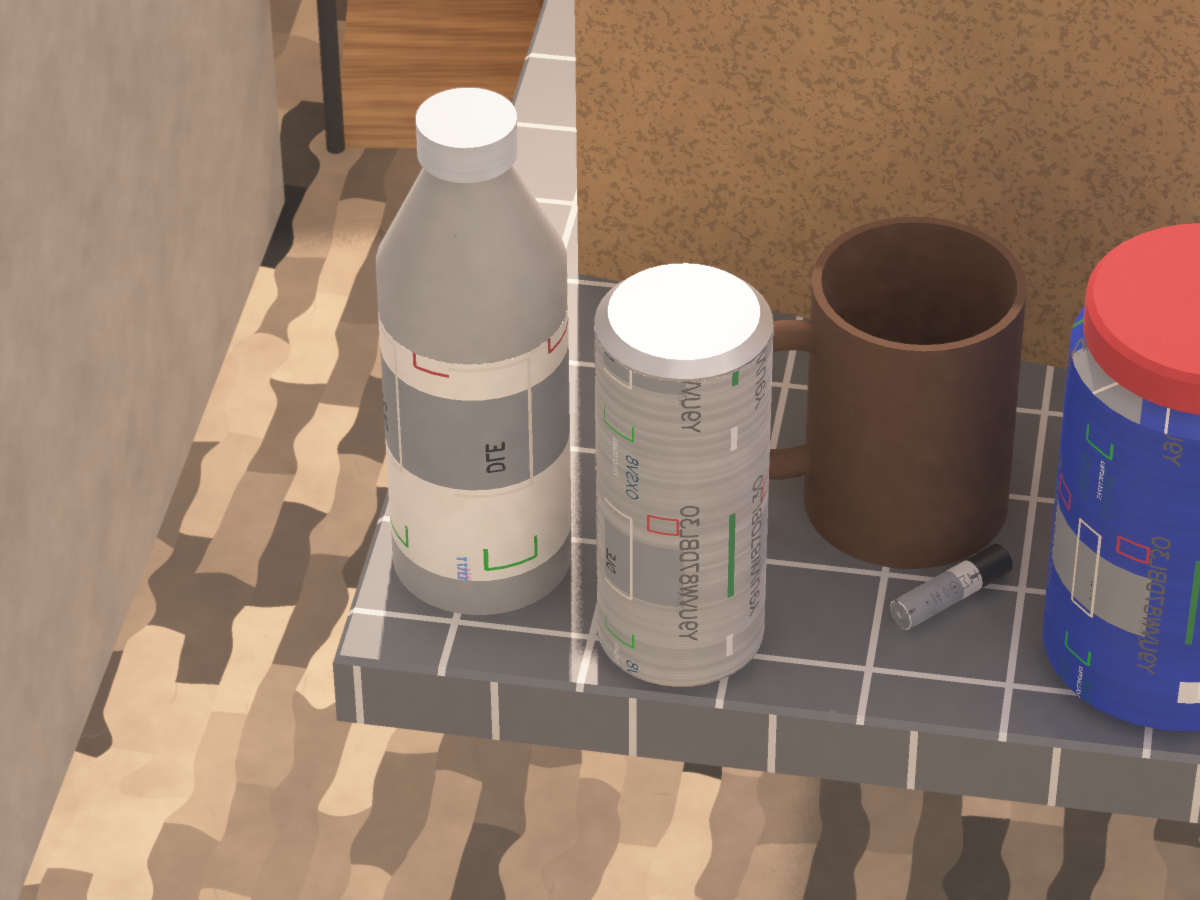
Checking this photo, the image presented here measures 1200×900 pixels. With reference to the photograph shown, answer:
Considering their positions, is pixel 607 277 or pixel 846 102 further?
pixel 607 277

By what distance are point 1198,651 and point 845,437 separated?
13.6 centimetres

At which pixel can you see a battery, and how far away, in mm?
(951, 586), 1224 mm

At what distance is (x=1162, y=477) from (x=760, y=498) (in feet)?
0.412

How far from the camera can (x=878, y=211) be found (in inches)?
51.22

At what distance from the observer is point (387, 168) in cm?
261.7

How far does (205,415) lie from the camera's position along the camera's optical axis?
2423 millimetres

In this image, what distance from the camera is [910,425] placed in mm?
1204

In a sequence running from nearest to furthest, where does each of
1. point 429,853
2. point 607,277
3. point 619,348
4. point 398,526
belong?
1. point 619,348
2. point 398,526
3. point 607,277
4. point 429,853

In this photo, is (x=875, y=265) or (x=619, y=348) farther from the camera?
(x=875, y=265)

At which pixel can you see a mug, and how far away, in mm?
(908, 409), 1199 mm

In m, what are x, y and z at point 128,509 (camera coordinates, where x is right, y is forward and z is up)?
(-0.279, 2.264, -0.035)

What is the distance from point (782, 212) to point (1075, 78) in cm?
12.3

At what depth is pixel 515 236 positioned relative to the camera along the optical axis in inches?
45.14

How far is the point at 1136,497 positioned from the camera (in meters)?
1.125

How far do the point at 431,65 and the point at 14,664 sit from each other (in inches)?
30.36

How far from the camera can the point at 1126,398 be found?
3.645 feet

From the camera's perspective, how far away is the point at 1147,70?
1.230 meters

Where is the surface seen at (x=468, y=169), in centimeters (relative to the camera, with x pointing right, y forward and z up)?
(-3.9, 112.9, 8.3)
